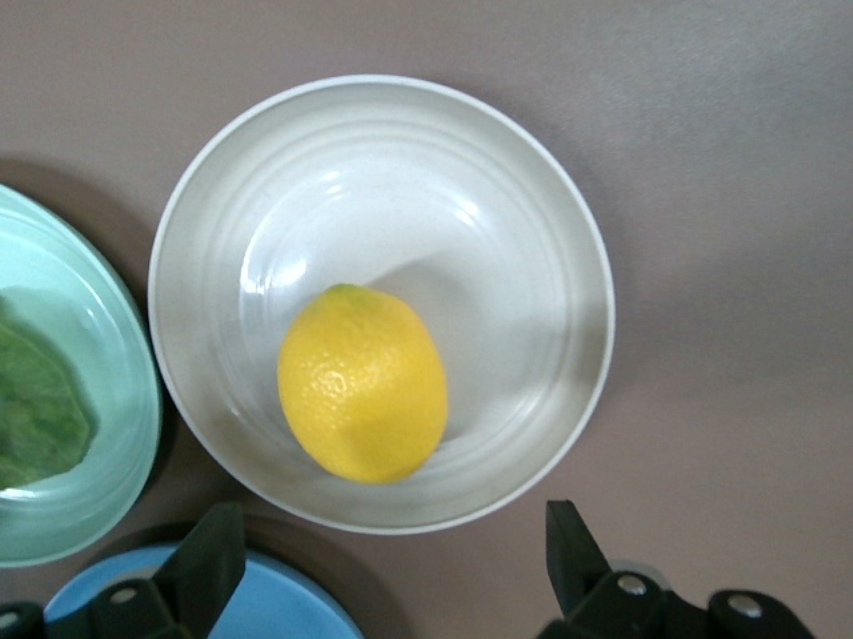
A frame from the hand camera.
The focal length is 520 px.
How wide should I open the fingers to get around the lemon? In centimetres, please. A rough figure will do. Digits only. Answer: 6
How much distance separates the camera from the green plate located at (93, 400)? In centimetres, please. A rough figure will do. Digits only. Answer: 26
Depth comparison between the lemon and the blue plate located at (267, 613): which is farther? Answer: blue plate
